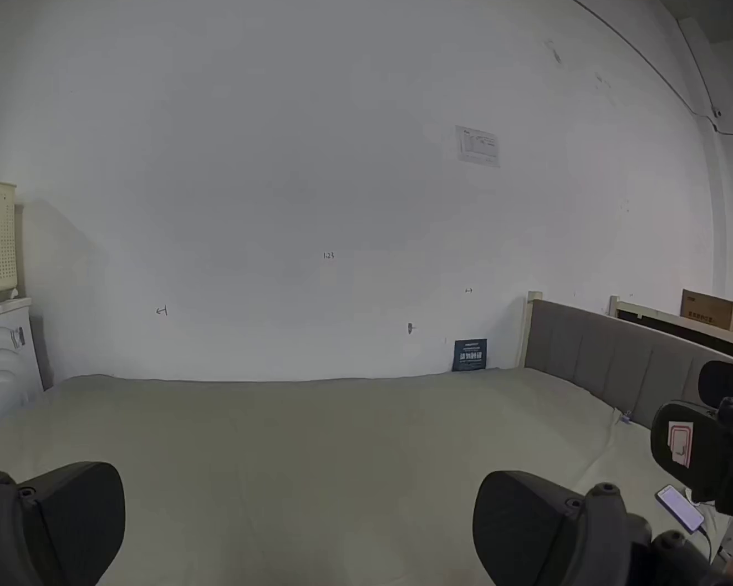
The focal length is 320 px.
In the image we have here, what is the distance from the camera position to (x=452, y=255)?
4.319 feet

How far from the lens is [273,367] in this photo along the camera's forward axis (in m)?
1.156

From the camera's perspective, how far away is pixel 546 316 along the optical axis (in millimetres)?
1266

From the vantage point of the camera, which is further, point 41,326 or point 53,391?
point 41,326

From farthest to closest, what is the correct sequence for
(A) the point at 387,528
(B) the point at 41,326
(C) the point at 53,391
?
(B) the point at 41,326 > (C) the point at 53,391 > (A) the point at 387,528

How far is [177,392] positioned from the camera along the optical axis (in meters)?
0.919

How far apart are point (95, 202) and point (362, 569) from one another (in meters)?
1.441

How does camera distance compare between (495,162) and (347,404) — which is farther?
(495,162)

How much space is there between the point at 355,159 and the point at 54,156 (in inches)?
51.49

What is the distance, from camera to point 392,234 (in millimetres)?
1234

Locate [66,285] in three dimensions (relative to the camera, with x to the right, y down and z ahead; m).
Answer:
(-1.211, -0.067, 0.883)

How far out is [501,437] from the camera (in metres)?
0.770

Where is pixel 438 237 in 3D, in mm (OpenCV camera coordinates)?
(304, -230, 1290)

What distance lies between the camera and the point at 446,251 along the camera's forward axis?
1.307 metres

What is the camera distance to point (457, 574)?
353 millimetres

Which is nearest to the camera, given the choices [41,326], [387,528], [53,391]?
[387,528]

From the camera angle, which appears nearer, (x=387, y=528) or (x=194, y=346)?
(x=387, y=528)

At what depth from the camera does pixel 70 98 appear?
0.773 meters

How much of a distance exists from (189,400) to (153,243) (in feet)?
1.999

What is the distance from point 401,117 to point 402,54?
0.341m

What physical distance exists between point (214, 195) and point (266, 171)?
0.214 meters

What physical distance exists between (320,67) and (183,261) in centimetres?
95.6

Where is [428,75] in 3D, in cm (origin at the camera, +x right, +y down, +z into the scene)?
(32.4, -97.0, 120.5)
